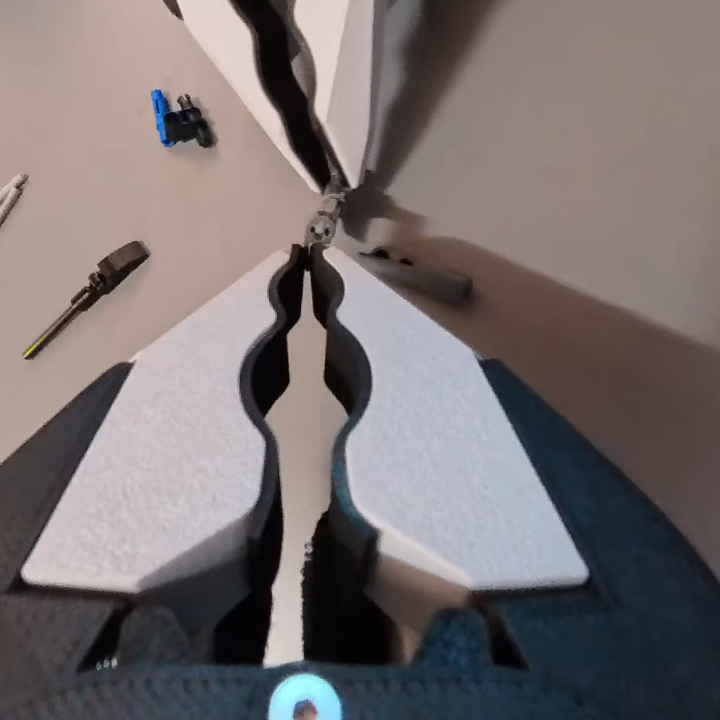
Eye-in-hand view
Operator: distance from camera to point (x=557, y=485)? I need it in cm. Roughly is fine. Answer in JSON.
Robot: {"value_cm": 8}
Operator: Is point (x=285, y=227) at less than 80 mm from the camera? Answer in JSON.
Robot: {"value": false}
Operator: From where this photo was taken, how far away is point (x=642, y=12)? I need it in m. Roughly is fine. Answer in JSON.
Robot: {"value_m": 0.18}
